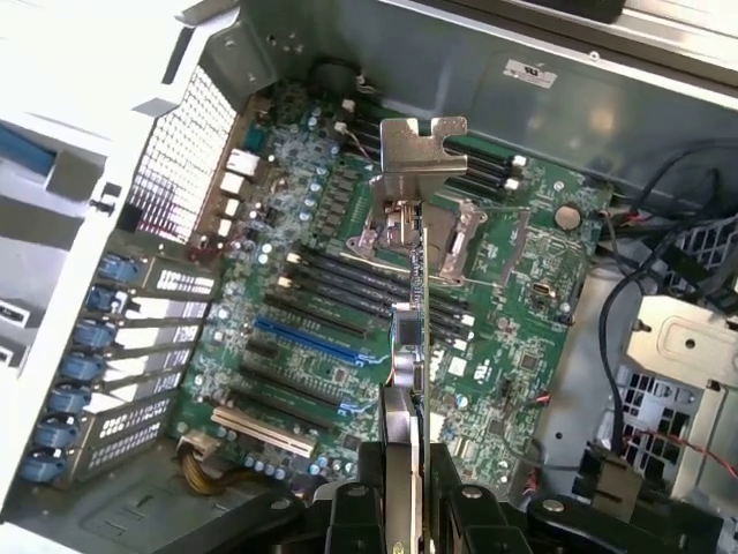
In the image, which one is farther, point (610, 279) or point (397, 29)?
point (610, 279)

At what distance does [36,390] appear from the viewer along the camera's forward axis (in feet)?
0.76

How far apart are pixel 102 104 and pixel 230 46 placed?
0.744ft

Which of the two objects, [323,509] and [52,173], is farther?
[52,173]

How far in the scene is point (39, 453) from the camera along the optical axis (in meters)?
0.26

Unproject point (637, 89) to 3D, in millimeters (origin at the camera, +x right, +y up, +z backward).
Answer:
(145, 104, -243)

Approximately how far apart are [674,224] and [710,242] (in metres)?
0.04

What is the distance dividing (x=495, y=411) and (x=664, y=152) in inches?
8.63

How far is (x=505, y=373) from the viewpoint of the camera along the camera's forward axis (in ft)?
1.18

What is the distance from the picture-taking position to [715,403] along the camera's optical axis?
27.1 centimetres

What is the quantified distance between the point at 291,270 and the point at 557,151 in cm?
23.2

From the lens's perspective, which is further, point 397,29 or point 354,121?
point 354,121

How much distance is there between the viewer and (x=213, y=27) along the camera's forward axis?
26.1 cm

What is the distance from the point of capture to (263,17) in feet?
0.94

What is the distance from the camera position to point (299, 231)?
0.38 metres

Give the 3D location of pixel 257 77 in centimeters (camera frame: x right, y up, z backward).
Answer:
(-8.0, 14.8, -32.7)

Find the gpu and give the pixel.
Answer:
(419, 334)

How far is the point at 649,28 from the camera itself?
0.38 metres
